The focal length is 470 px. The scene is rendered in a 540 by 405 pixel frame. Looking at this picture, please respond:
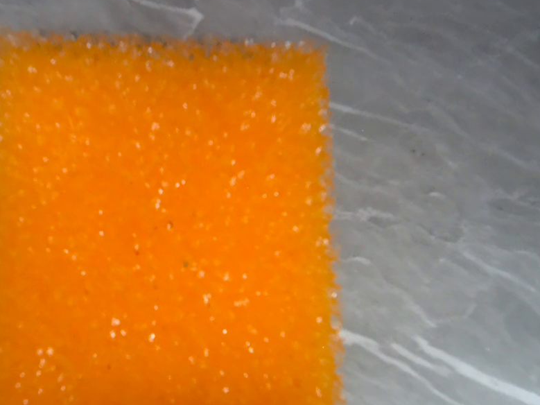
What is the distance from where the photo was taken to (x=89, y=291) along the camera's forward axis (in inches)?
3.24

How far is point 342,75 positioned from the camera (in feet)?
0.43

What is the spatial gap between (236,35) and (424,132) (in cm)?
5.2

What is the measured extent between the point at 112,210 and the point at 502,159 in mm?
99

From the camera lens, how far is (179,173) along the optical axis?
0.312 ft

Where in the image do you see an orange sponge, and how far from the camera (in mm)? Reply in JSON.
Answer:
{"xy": [153, 270], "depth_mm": 86}

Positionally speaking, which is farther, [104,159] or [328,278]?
[328,278]

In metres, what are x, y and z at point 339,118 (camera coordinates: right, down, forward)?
(0.015, -0.019, 0.127)

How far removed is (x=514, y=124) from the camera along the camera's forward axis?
14.0 centimetres

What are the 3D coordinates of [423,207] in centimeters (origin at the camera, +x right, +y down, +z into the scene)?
(3.5, 0.2, 12.7)

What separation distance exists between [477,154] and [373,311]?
47 mm

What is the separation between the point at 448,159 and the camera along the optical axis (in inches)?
5.20

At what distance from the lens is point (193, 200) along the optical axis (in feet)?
0.31

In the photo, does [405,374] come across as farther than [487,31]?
No

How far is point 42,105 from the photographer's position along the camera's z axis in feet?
0.31

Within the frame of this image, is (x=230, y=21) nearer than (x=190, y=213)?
No

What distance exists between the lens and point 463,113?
0.14 m
